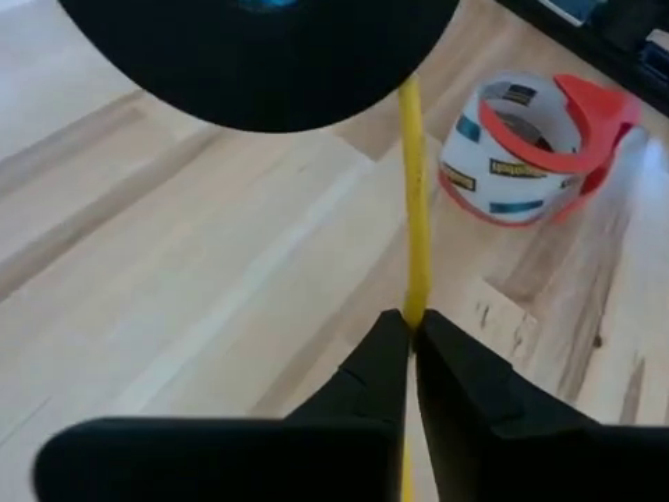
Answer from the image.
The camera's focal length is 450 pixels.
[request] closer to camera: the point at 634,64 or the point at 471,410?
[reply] point at 471,410
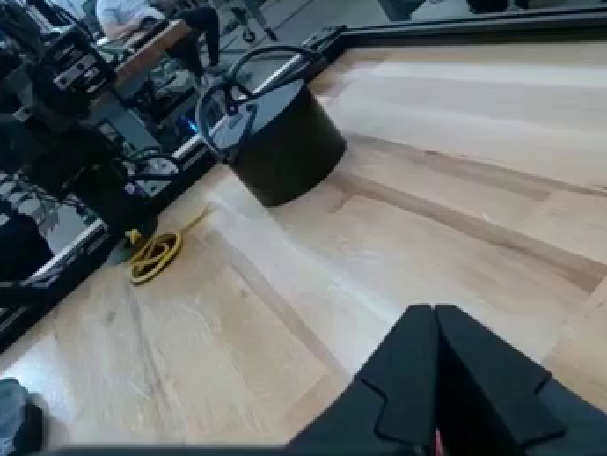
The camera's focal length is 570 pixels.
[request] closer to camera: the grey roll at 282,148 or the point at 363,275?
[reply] point at 363,275
